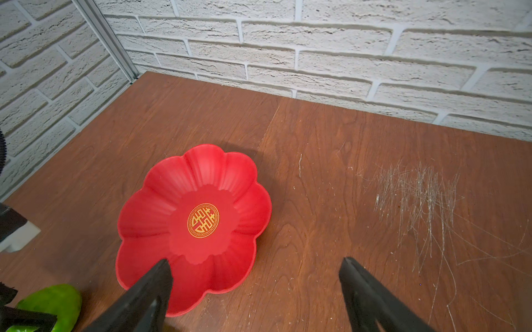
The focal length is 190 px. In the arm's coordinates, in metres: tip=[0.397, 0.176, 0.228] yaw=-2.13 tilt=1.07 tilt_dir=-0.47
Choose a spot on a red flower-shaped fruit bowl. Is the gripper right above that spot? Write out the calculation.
Red flower-shaped fruit bowl: pixel (161, 207)
Going straight down, the gripper lands at: (276, 287)
Error right in the image: about -0.210 m
Error up in the image: about 0.125 m
Image right, in the arm's axes = (cos(yaw), sin(yaw)) = (cos(-2.13), sin(-2.13)) = (-0.531, -0.848)
Image up, in the arm's axes = (-sin(yaw), cos(yaw)) = (0.848, -0.531)
Move = error right * image right + error up * image up = -0.210 * (-0.531, -0.848) + 0.125 * (0.848, -0.531) = (0.218, 0.112) m
Target = tip + move = (0.397, 0.176) + (0.218, 0.112) = (0.615, 0.288) m
Length of the move = sqrt(0.218^2 + 0.112^2) = 0.245 m
Lined up (within 0.02 m)? 0.245 >= 0.02, so no
